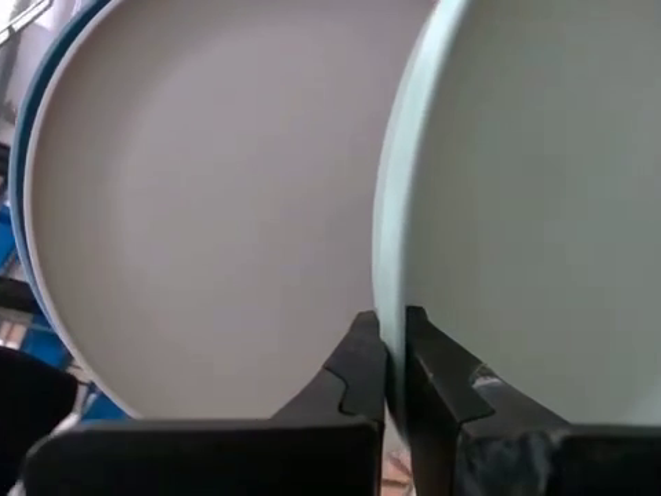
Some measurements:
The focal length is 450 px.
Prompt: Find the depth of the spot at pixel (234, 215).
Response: 20.5 cm.

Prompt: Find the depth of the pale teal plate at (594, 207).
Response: 14.5 cm.

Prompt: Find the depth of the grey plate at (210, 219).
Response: 20.4 cm.

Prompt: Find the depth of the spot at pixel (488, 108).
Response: 11.6 cm.

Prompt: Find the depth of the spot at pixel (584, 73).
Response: 12.7 cm.

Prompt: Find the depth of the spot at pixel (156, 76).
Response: 18.6 cm.

